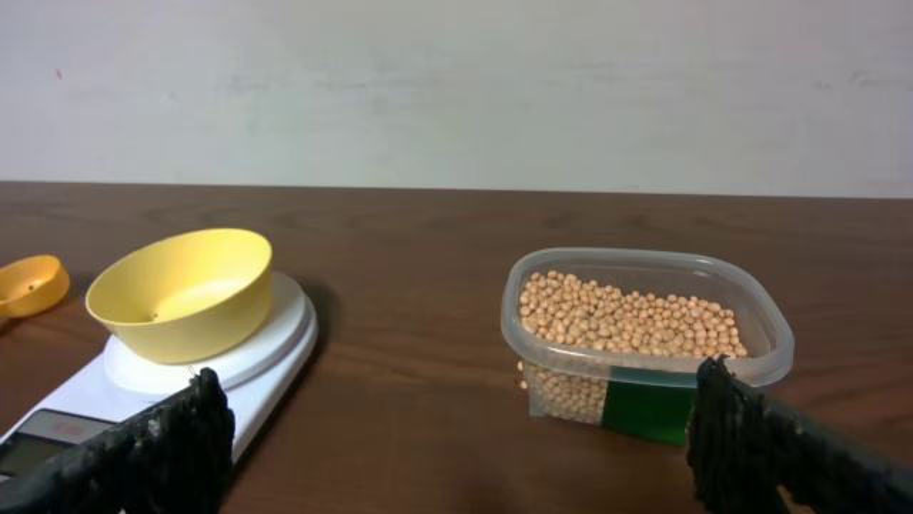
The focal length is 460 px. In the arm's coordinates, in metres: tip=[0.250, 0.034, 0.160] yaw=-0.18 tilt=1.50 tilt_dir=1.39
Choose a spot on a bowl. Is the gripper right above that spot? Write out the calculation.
Bowl: at (179, 299)
Going straight down, the gripper lands: below the image
Offset right in the image ≈ -0.220 m
Offset up in the image ≈ 0.227 m
Image right, in the arm's axes = (cos(yaw), sin(yaw)) = (cos(-0.18), sin(-0.18)) = (0.984, -0.179)
Image up, in the arm's axes = (-sin(yaw), cos(yaw)) = (0.179, 0.984)
Move = offset right * image right + offset up * image up = -0.220 * (0.984, -0.179) + 0.227 * (0.179, 0.984) = (-0.176, 0.263) m
Target = tip + move = (0.250, 0.034) + (-0.176, 0.263) = (0.074, 0.297) m
Length of the move = sqrt((-0.176)^2 + 0.263^2) = 0.316 m
Lined up (within 0.02 m)? 0.316 >= 0.02, so no
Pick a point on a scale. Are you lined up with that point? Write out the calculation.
Scale: at (121, 383)
Going straight down, the gripper lands: below the image
Offset right in the image ≈ -0.233 m
Offset up in the image ≈ 0.162 m
Image right, in the arm's axes = (cos(yaw), sin(yaw)) = (cos(-0.18), sin(-0.18)) = (0.984, -0.179)
Image up, in the arm's axes = (-sin(yaw), cos(yaw)) = (0.179, 0.984)
Move = offset right * image right + offset up * image up = -0.233 * (0.984, -0.179) + 0.162 * (0.179, 0.984) = (-0.200, 0.201) m
Target = tip + move = (0.250, 0.034) + (-0.200, 0.201) = (0.050, 0.235) m
Length of the move = sqrt((-0.200)^2 + 0.201^2) = 0.284 m
Lined up (within 0.02 m)? 0.284 >= 0.02, so no
